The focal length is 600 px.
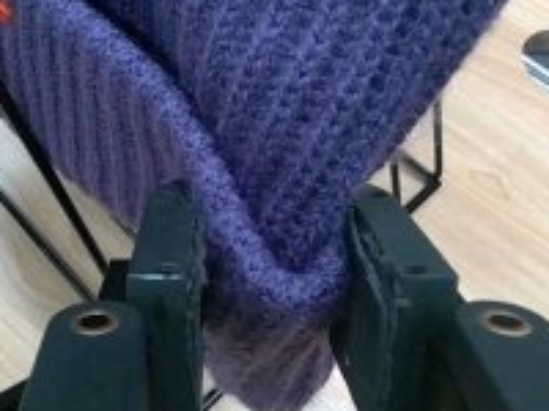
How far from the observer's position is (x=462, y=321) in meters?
0.071

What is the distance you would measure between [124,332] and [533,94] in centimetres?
31.0

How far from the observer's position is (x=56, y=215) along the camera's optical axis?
0.835ft

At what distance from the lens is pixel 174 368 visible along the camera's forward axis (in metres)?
0.073

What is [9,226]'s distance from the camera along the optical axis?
0.820ft

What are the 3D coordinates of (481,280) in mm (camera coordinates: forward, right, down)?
(270, 89, 33)

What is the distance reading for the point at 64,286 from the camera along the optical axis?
0.792 ft

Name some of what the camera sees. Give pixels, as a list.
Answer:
- thick folded brim [273, 272]

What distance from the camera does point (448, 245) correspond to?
276mm

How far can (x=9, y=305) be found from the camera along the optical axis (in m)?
0.234

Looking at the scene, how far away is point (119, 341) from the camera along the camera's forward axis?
6.3 centimetres

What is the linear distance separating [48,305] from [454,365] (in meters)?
0.202

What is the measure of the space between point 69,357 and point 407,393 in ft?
0.142

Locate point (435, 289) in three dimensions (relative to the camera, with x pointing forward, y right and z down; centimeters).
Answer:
(7.6, 2.0, 1.0)

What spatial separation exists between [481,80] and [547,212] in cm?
7.9
